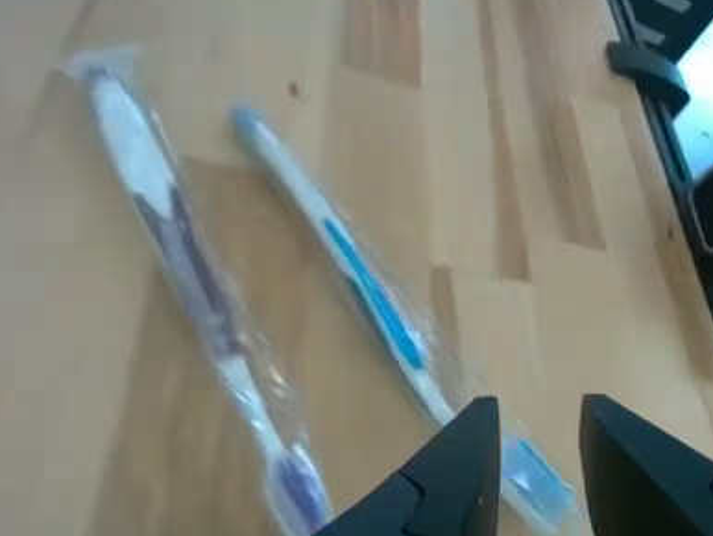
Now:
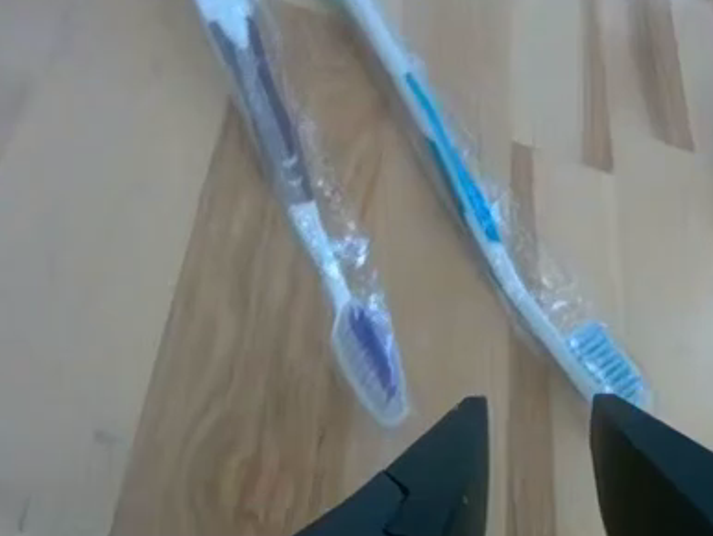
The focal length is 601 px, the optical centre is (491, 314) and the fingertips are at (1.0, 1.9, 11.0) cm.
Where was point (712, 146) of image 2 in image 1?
[622, 242]
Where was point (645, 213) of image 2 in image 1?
[564, 316]
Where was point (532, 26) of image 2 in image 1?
[444, 154]
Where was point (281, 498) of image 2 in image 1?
out of view
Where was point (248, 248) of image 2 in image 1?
[178, 414]
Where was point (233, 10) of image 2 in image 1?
[156, 181]
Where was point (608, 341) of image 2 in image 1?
[534, 453]
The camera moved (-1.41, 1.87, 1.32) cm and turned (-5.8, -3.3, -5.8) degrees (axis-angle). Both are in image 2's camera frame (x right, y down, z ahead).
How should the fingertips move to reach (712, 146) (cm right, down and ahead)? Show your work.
Match in image 1: (622, 242)
Lens distortion: small
Corrected for the turn = (622, 242) rotated by (5.8, 3.3, 5.8) degrees = (671, 194)
Disparity in y = 194 - 146 = 48 px
Pixels from centre = 194 - 314 = -120 px
Depth = (focal length * move down - pixels from centre * move ahead) / disparity = (601 * 1.87 - (-120) * 1.32) / 48 = (1123.87 - (-158.4)) / 48 = 1282.27 / 48 = 26.7 cm
Right of the camera = (x - centre x) * depth / focal length = (712 - 491) * 26.7 / 601 = 9.8 cm
Down from the camera = (y - centre y) * depth / focal length = (146 - 314) * 26.7 / 601 = -7.5 cm
From the fingertips = (right, down, depth) - fingertips = (9.8, -7.5, 26.7) - (1.0, 1.9, 11.0) = (8.8, -9.4, 15.7) cm
Between the fingers? no
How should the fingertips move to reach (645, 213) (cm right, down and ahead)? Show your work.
Match in image 1: (564, 316)
Lens distortion: small
Corrected for the turn = (564, 316) rotated by (5.8, 3.3, 5.8) degrees = (602, 264)
Disparity in y = 264 - 213 = 51 px
Pixels from centre = 264 - 314 = -50 px
Depth = (focal length * move down - pixels from centre * move ahead) / disparity = (601 * 1.87 - (-50) * 1.32) / 51 = (1123.87 - (-66)) / 51 = 1189.87 / 51 = 23.3 cm
Right of the camera = (x - centre x) * depth / focal length = (645 - 491) * 23.3 / 601 = 6.0 cm
Down from the camera = (y - centre y) * depth / focal length = (213 - 314) * 23.3 / 601 = -3.9 cm
From the fingertips = (right, down, depth) - fingertips = (6.0, -3.9, 23.3) - (1.0, 1.9, 11.0) = (5.0, -5.8, 12.3) cm
Between the fingers? no
